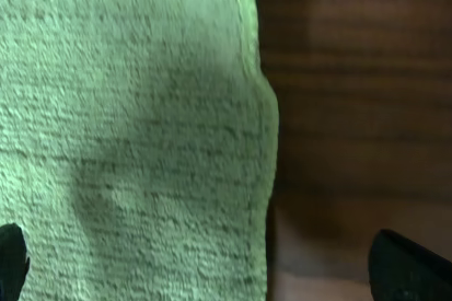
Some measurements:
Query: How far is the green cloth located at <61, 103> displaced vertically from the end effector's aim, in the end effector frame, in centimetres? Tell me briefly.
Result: That's 2.7 cm up, gripper frame.
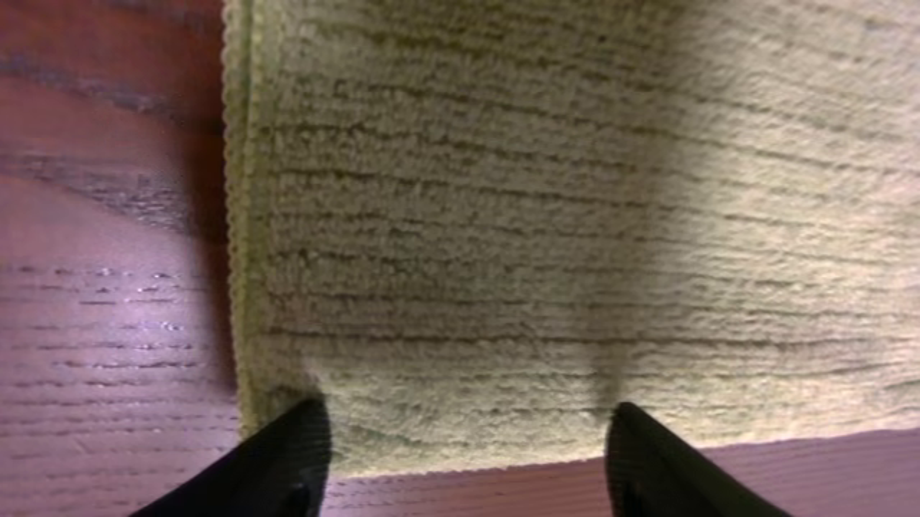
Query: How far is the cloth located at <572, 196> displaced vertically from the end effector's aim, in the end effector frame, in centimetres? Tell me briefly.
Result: That's 4.2 cm up, gripper frame.
